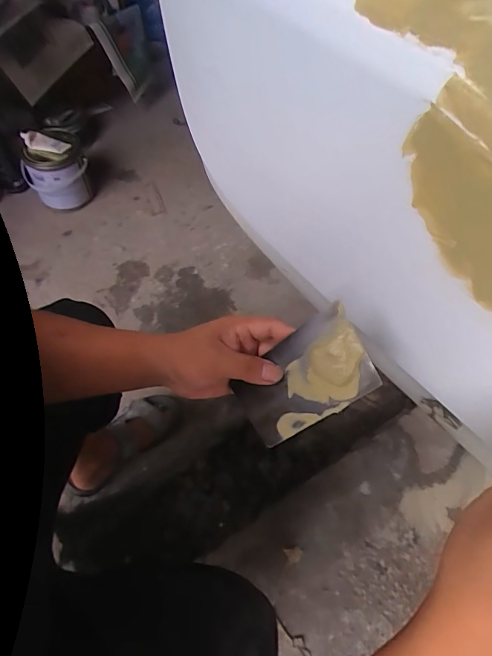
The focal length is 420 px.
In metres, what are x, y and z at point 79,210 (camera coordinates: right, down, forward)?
(-0.469, -0.329, 1.168)

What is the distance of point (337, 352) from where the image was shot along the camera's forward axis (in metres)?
0.326

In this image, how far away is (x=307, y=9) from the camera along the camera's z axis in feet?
0.921

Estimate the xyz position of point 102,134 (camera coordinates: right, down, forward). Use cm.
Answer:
(-43.9, -59.2, 127.7)

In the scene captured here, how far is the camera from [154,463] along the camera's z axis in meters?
0.890

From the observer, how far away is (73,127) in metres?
1.169

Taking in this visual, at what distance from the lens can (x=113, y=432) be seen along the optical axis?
786mm

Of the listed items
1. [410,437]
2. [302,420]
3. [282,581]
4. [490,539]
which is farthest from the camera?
[410,437]

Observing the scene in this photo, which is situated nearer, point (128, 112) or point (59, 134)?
point (59, 134)

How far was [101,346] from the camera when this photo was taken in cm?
39.4

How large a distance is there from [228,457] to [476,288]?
0.856 m

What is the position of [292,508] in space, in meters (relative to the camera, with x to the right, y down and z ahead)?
(0.088, 0.341, 0.786)

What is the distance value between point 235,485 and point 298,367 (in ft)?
2.412

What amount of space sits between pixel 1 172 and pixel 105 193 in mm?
274

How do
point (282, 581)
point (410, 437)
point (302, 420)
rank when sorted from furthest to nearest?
point (410, 437) > point (282, 581) > point (302, 420)

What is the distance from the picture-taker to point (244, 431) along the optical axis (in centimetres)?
104.0

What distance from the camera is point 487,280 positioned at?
10.00 inches

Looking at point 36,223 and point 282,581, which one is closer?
point 282,581

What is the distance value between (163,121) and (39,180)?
47.8cm

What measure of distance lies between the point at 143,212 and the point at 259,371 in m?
0.947

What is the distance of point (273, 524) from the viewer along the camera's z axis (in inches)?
30.33

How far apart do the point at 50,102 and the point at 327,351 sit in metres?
1.262

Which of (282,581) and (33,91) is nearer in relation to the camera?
(282,581)
